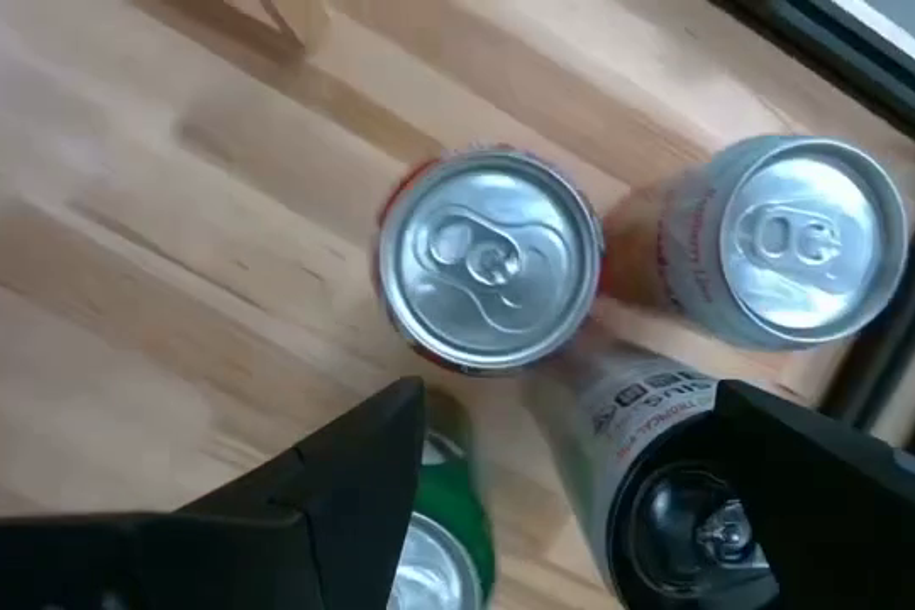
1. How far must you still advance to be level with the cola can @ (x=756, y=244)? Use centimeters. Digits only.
4.8
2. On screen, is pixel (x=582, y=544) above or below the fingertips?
below
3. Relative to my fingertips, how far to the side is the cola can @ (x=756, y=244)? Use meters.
0.050 to the right
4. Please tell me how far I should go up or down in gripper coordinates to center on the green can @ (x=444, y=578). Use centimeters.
6.3 down
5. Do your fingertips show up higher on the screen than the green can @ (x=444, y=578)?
yes
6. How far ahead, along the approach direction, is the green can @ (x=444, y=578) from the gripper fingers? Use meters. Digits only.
0.014
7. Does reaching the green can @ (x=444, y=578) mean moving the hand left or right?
left
